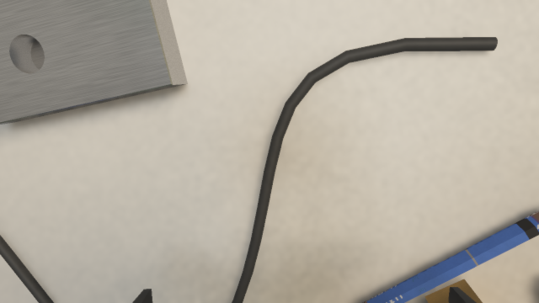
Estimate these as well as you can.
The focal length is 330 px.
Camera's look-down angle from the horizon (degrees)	76°
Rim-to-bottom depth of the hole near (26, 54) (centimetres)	1.1 cm
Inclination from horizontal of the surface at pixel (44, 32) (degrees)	0°
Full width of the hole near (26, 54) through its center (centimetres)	1.6 cm
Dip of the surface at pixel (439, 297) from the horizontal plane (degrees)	90°
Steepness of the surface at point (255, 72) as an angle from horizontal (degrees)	0°
